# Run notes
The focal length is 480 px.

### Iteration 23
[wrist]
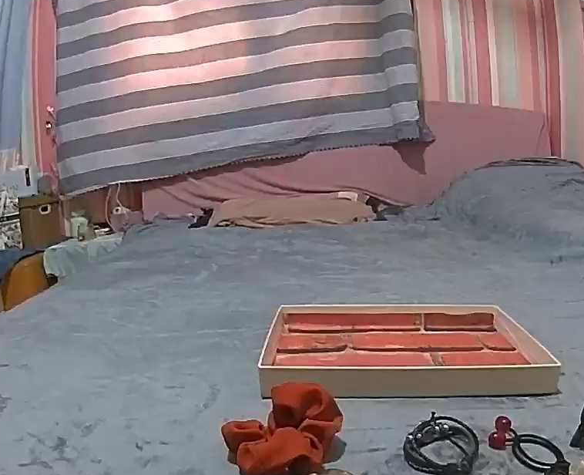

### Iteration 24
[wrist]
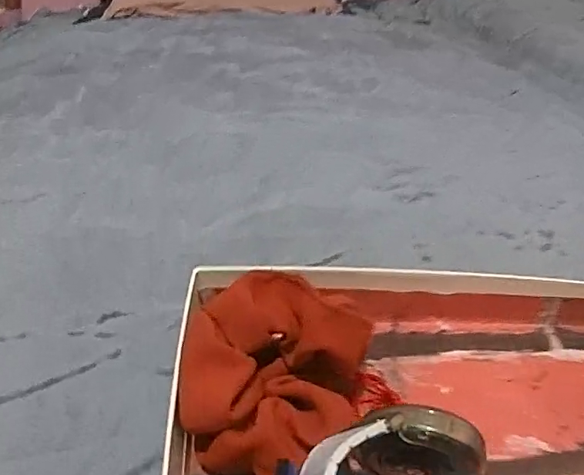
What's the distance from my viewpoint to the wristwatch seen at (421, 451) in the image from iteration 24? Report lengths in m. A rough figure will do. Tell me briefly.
I'd say 0.1 metres.
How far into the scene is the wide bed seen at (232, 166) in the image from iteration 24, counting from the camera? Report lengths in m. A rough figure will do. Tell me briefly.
It's roughly 0.4 metres from the lens.
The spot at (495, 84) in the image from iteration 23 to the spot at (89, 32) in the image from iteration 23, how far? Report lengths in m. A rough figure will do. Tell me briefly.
Just about 2.0 metres.
